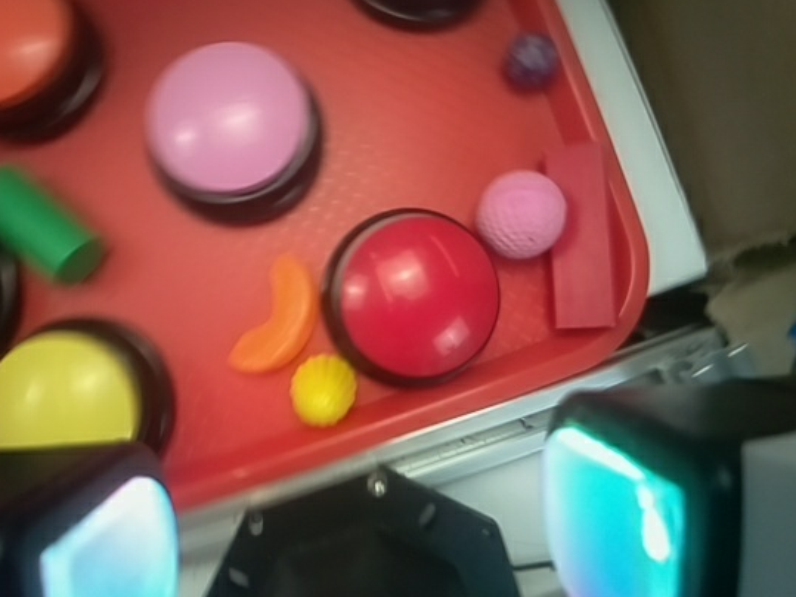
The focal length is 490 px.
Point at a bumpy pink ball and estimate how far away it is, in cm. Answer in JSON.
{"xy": [520, 212], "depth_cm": 21.8}
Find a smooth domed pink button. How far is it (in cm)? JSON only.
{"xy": [231, 123], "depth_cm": 21.6}
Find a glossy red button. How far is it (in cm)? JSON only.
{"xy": [415, 293], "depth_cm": 21.3}
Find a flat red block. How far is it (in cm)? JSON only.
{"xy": [582, 240], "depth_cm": 23.5}
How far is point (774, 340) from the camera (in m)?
0.23
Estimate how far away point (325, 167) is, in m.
0.25
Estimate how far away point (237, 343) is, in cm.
24.1
